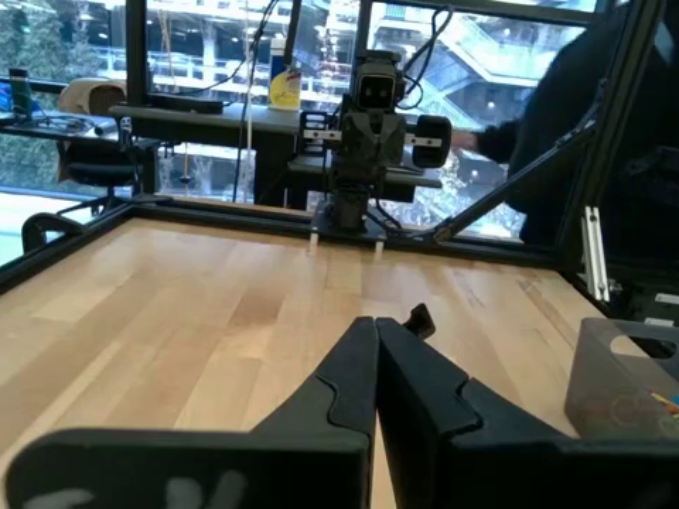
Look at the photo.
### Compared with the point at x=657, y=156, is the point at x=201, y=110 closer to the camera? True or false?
False

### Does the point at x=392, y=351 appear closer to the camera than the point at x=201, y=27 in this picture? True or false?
True

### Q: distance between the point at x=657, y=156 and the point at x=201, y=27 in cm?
300.7 centimetres

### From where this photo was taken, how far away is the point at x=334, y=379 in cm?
7.3 centimetres

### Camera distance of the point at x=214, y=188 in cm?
274.7 centimetres

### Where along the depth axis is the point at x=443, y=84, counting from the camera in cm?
266.4 centimetres

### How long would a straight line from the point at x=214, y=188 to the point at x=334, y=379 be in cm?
281.1 centimetres

